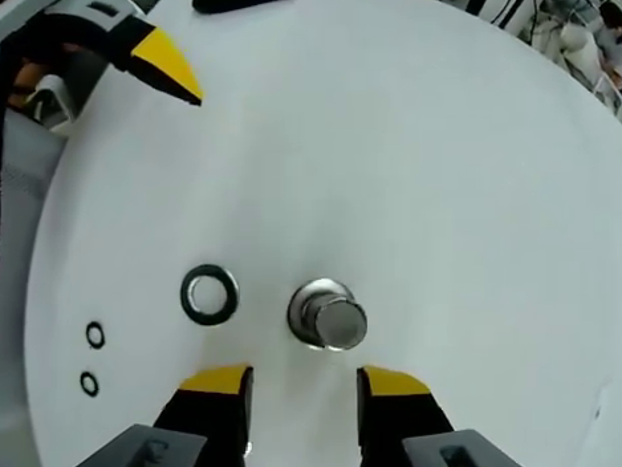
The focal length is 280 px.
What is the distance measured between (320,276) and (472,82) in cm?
22.8

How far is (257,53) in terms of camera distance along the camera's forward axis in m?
0.20

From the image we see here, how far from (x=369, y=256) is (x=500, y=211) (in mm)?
113

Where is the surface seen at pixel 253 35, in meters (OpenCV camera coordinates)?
(-0.047, -0.178, 0.202)

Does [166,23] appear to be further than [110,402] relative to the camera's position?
Yes

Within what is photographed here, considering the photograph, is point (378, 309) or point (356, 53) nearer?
point (378, 309)

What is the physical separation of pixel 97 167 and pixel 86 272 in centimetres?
8.1

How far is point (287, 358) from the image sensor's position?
0.14 metres

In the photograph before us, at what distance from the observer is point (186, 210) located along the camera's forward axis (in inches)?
6.34

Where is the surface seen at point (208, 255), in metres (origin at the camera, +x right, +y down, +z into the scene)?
(-0.059, 0.012, 0.156)

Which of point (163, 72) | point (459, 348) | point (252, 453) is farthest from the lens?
point (459, 348)

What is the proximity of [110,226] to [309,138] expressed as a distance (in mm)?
147

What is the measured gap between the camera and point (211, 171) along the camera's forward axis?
16.8cm

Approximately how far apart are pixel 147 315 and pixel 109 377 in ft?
0.19

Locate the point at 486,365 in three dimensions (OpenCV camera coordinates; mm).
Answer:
(121, 87, 149)

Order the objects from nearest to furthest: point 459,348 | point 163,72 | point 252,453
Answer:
point 163,72, point 252,453, point 459,348

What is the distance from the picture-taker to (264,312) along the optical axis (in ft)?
0.49

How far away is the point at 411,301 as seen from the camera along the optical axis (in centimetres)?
15.6

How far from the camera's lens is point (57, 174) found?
0.536 ft

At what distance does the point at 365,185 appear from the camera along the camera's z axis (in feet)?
0.56

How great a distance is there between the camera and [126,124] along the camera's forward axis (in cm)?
17.5

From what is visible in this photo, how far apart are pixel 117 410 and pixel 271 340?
0.12m

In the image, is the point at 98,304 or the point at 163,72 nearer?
the point at 163,72
